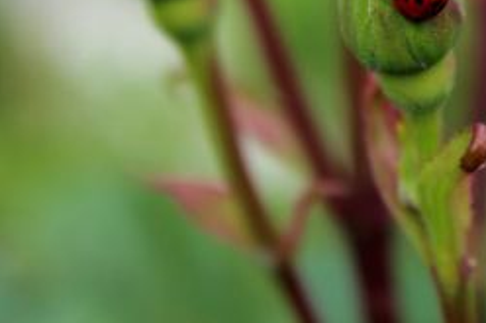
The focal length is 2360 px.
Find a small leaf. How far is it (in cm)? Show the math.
Location: (451, 206)
Opposite edges: (445, 294), (459, 134)
Apparent size = √((459 − 445)² + (294 − 134)²) = 161 px
Real size ≈ 1.3 cm
Distance = focal length × real size / apparent size = 2360 × 1.3 / 161 = 19.1 cm
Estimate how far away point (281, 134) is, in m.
0.245
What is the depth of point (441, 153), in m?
0.182
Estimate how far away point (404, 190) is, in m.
0.187
